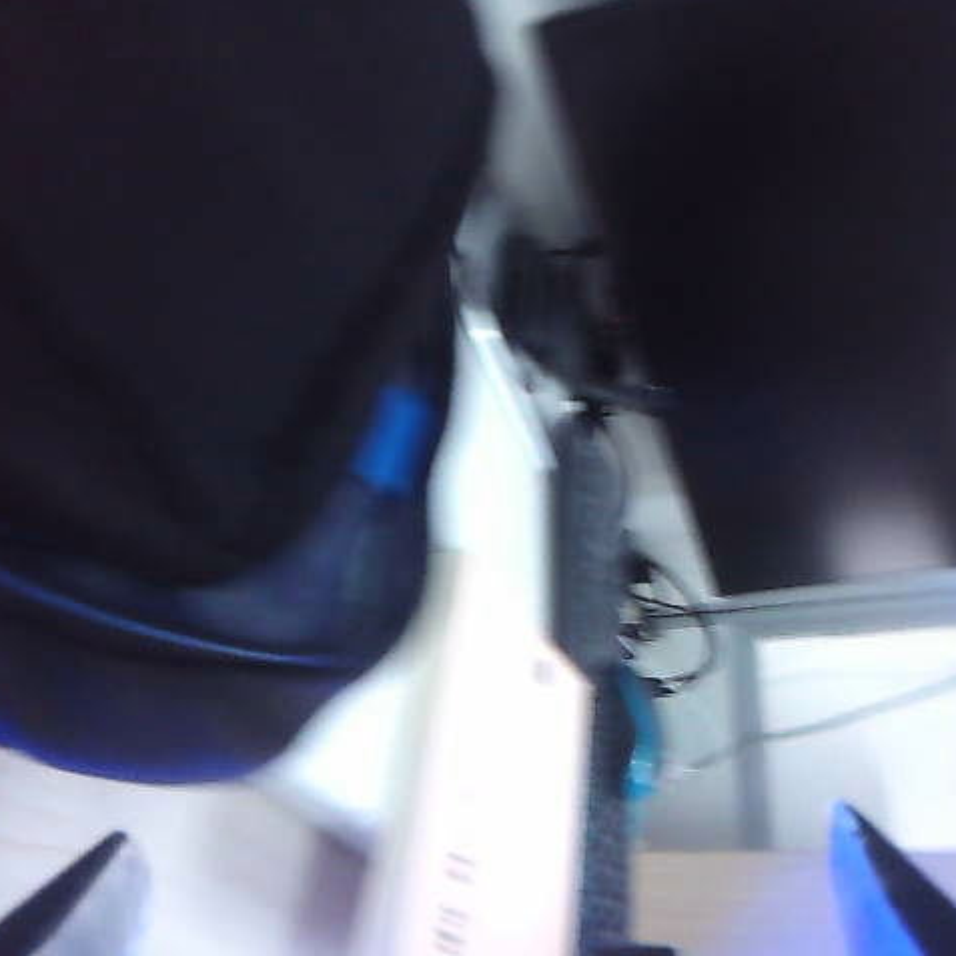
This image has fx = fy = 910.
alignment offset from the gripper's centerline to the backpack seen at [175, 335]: left 0.080 m, then up 0.008 m
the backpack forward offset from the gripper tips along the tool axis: 0.128 m
